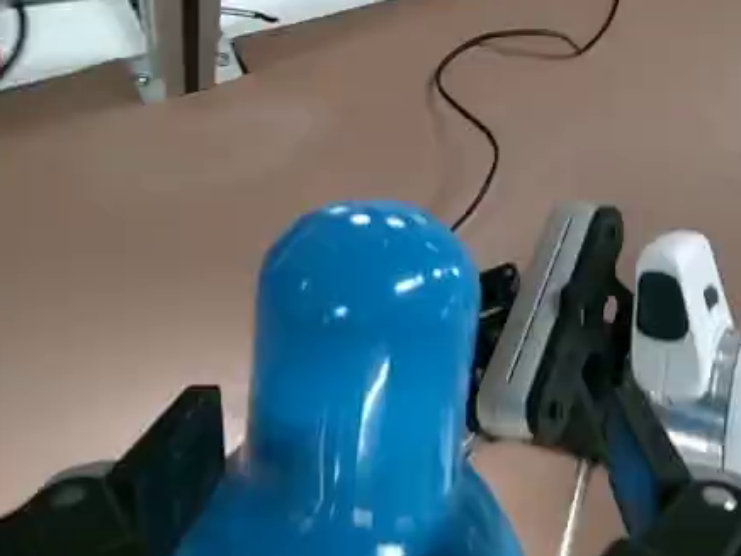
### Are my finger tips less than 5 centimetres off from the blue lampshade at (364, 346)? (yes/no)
yes

